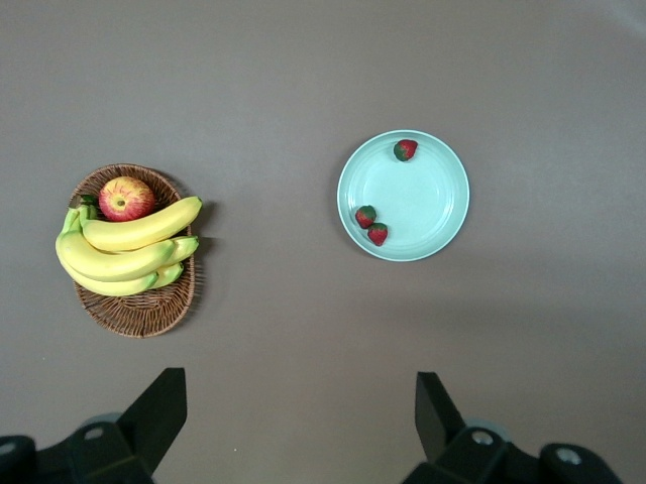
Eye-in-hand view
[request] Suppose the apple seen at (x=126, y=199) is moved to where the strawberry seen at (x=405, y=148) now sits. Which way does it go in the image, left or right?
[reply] Right
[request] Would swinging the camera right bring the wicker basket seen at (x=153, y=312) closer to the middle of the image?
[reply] No
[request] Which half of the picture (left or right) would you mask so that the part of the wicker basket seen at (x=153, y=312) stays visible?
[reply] Right
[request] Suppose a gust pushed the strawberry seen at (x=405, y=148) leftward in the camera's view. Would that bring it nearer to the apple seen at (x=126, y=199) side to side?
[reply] Yes
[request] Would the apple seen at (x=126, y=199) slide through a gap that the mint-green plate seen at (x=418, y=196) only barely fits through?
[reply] Yes
